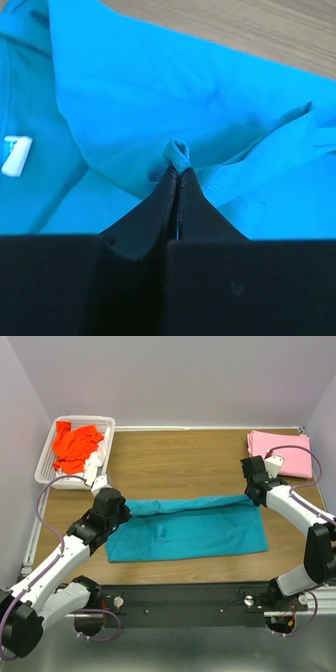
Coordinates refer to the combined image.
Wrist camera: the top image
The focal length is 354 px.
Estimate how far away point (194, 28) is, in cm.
28.6
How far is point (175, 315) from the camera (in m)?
0.029
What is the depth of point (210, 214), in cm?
9.5
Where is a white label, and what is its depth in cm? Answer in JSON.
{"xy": [14, 156], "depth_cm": 22.7}
